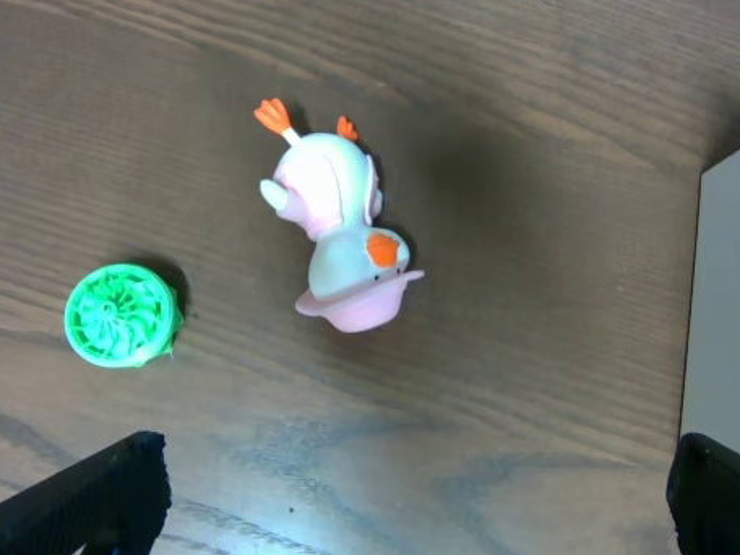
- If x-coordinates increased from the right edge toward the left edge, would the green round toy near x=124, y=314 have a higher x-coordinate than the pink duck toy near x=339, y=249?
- Yes.
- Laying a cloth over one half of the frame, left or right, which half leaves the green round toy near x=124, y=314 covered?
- Left.
